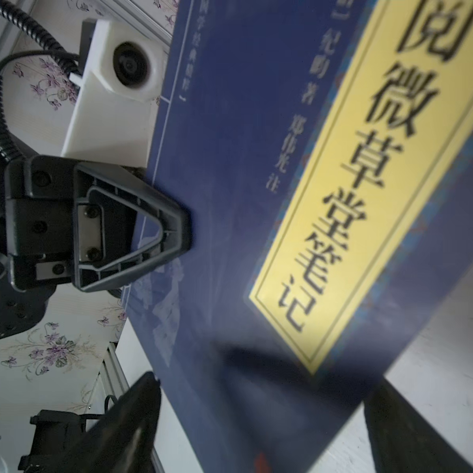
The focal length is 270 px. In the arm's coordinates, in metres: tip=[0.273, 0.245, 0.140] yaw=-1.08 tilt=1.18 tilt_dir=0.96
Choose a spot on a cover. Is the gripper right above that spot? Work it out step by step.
Cover: at (347, 196)
Where the gripper would land: (254, 386)
Gap right in the picture ~ 0.056 m
Gap up in the picture ~ 0.037 m
Picture right, in the arm's axes = (cos(yaw), sin(yaw)) = (cos(-1.08), sin(-1.08)) = (0.471, -0.882)
Picture up, in the arm's axes = (-sin(yaw), cos(yaw)) = (0.882, 0.471)
Move = gap right * picture right + gap up * picture up = 0.056 * (0.471, -0.882) + 0.037 * (0.882, 0.471) = (0.059, -0.032) m
New position = tip + move = (0.273, 0.245) + (0.059, -0.032) = (0.332, 0.213) m
Distance to move = sqrt(0.059**2 + (-0.032)**2) = 0.067 m
Lined up (within 0.02 m)? 0.067 >= 0.02, so no
